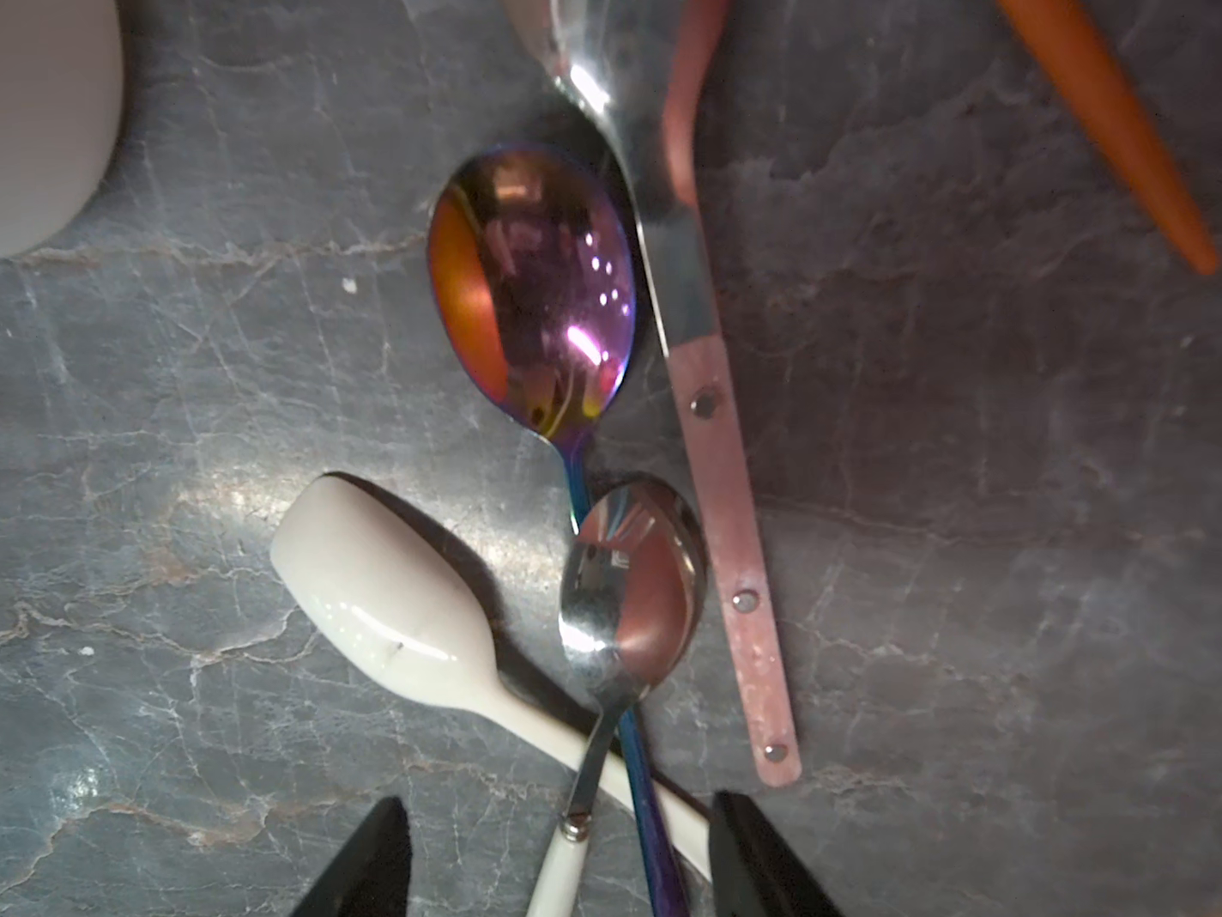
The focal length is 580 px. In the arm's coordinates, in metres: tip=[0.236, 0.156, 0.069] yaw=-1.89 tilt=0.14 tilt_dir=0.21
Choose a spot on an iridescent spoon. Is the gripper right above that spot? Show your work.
Iridescent spoon: at (532, 287)
Going straight down, the gripper lands at: (578, 647)
Gap right in the image ≈ -0.010 m
Gap up in the image ≈ 0.080 m
Image right, in the arm's axes = (cos(yaw), sin(yaw)) = (cos(-1.89), sin(-1.89)) = (-0.314, -0.949)
Image up, in the arm's axes = (-sin(yaw), cos(yaw)) = (0.949, -0.314)
Move = gap right × image right + gap up × image up = -0.010 × (-0.314, -0.949) + 0.080 × (0.949, -0.314) = (0.079, -0.016) m
Goal = tip + move = (0.236, 0.156) + (0.079, -0.016) = (0.315, 0.140) m
Length of the move = √(0.079² + (-0.016)²) = 0.081 m
Lined up (within 0.02 m)? 0.081 ≥ 0.02, so no
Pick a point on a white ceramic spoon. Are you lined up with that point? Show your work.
White ceramic spoon: at (388, 605)
Going straight down, the gripper lands at: (578, 647)
Gap right in the image ≈ -0.045 m
Gap up in the image ≈ 0.014 m
Image right, in the arm's axes = (cos(yaw), sin(yaw)) = (cos(-1.89), sin(-1.89)) = (-0.314, -0.949)
Image up, in the arm's axes = (-sin(yaw), cos(yaw)) = (0.949, -0.314)
Move = gap right × image right + gap up × image up = -0.045 × (-0.314, -0.949) + 0.014 × (0.949, -0.314) = (0.027, 0.038) m
Goal = tip + move = (0.236, 0.156) + (0.027, 0.038) = (0.263, 0.194) m
Length of the move = √(0.027² + 0.038²) = 0.047 m
Lined up (within 0.02 m)? 0.047 ≥ 0.02, so no
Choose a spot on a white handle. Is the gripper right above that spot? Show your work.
White handle: at (629, 587)
Going straight down, the gripper lands at: (578, 647)
Gap right in the image ≈ 0.012 m
Gap up in the image ≈ 0.015 m
Image right, in the arm's axes = (cos(yaw), sin(yaw)) = (cos(-1.89), sin(-1.89)) = (-0.314, -0.949)
Image up, in the arm's axes = (-sin(yaw), cos(yaw)) = (0.949, -0.314)
Move = gap right × image right + gap up × image up = 0.012 × (-0.314, -0.949) + 0.015 × (0.949, -0.314) = (0.010, -0.016) m
Goal = tip + move = (0.236, 0.156) + (0.010, -0.016) = (0.246, 0.140) m
Length of the move = √(0.010² + (-0.016)²) = 0.019 m
Lined up (within 0.02 m)? 0.019 < 0.02, so yes
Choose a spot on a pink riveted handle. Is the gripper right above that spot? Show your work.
Pink riveted handle: at (728, 498)
Going straight down, the gripper lands at: (578, 647)
Gap right in the image ≈ 0.032 m
Gap up in the image ≈ 0.039 m
Image right, in the arm's axes = (cos(yaw), sin(yaw)) = (cos(-1.89), sin(-1.89)) = (-0.314, -0.949)
Image up, in the arm's axes = (-sin(yaw), cos(yaw)) = (0.949, -0.314)
Move = gap right × image right + gap up × image up = 0.032 × (-0.314, -0.949) + 0.039 × (0.949, -0.314) = (0.027, -0.043) m
Goal = tip + move = (0.236, 0.156) + (0.027, -0.043) = (0.263, 0.113) m
Length of the move = √(0.027² + (-0.043)²) = 0.051 m
Lined up (within 0.02 m)? 0.051 ≥ 0.02, so no
